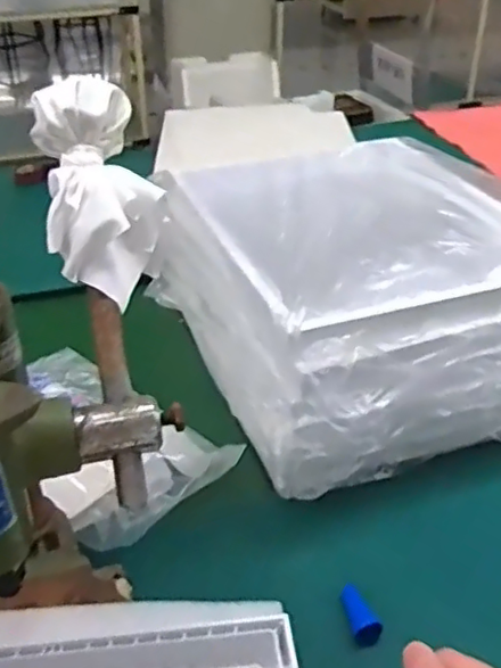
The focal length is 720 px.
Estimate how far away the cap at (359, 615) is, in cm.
49.6
